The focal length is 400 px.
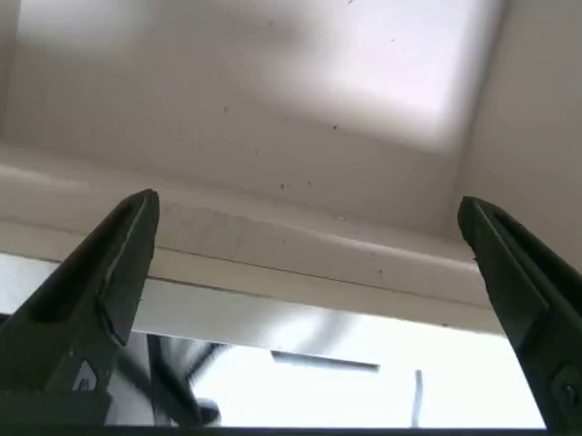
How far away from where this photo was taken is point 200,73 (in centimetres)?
27.4

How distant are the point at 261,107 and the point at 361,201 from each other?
10.5 cm

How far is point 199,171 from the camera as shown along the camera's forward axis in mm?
283

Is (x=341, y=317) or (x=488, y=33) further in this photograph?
(x=488, y=33)

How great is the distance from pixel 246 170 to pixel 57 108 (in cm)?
13.2

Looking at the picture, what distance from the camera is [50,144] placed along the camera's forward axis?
26.0 centimetres

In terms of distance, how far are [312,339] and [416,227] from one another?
19.4 cm

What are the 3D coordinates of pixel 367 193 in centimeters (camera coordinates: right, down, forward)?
(6.0, -1.9, 31.0)

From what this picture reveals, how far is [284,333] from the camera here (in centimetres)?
15.4

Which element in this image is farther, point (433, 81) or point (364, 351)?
point (433, 81)

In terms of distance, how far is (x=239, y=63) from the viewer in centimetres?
27.8

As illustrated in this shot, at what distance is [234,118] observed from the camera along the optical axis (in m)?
0.283

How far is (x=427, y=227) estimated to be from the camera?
324 mm

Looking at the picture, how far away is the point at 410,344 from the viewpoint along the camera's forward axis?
0.543 feet

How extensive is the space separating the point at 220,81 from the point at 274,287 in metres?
0.182

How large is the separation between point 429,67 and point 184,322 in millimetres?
265

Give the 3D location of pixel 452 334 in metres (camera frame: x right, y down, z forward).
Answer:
(0.066, 0.048, 0.164)

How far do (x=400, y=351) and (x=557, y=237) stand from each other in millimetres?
123

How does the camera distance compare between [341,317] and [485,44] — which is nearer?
[341,317]

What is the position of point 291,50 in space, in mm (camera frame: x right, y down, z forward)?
(0, -120, 283)

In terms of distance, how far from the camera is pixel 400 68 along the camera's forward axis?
29.9 cm
